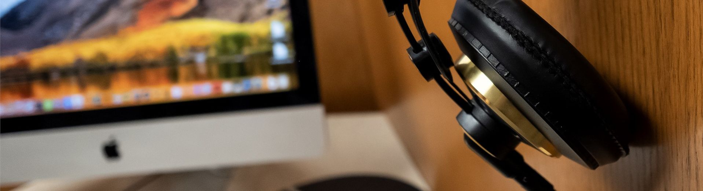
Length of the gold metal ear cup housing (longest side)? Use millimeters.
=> 67 millimetres
